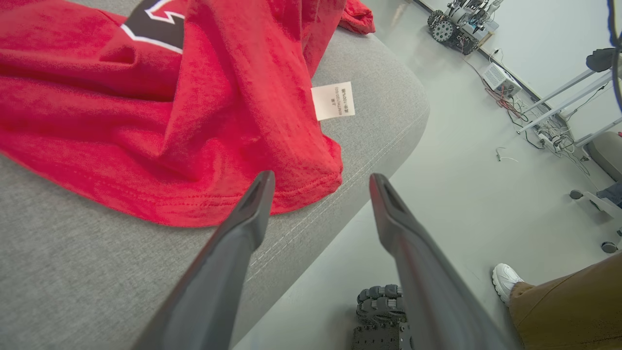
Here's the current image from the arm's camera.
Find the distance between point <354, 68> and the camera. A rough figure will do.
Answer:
33 centimeters
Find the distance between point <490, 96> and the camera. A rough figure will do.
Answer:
180 centimeters
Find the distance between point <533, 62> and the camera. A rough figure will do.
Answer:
196 centimeters
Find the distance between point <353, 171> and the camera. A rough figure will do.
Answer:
24 centimeters
